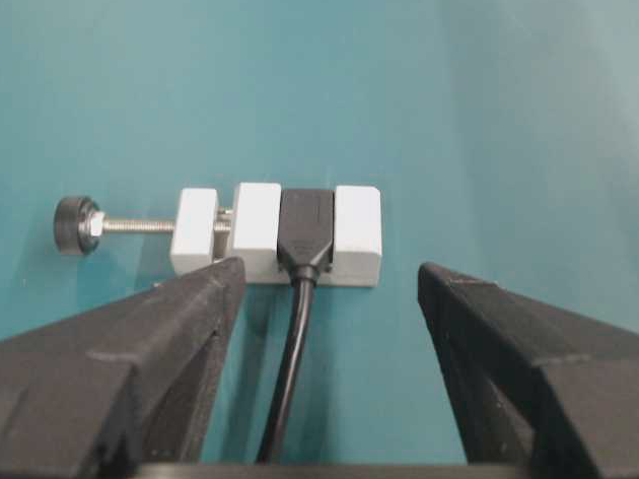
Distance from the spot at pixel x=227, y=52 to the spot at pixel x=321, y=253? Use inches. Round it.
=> 5 inches
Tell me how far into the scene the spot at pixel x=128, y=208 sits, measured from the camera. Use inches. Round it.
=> 10 inches
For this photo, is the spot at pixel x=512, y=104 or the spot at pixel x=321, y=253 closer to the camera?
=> the spot at pixel x=321, y=253
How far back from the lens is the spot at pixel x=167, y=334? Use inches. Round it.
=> 4 inches
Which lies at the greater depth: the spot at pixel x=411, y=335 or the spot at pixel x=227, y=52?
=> the spot at pixel x=227, y=52
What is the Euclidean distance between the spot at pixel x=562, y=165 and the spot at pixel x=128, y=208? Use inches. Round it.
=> 7 inches
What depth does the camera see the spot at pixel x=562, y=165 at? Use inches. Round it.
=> 11 inches
